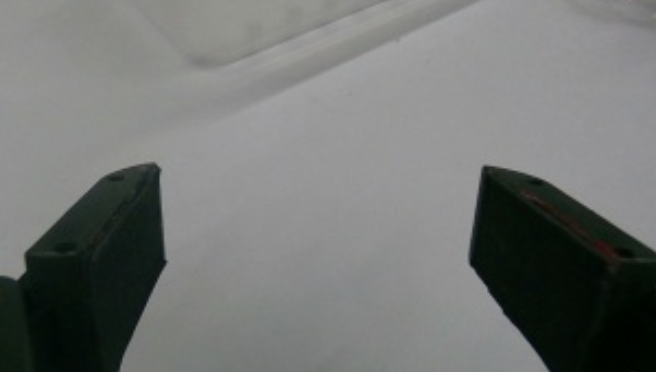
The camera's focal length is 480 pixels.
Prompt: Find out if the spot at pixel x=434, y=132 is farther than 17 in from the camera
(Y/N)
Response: N

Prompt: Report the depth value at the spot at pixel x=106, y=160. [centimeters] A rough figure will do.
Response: 19 cm

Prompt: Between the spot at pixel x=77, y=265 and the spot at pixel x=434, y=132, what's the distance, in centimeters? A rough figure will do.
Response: 19 cm

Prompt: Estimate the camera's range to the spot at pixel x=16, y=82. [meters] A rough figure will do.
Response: 0.22 m

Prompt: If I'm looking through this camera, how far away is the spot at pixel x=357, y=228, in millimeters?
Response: 188 mm

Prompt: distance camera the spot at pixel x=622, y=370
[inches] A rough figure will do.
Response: 3 in

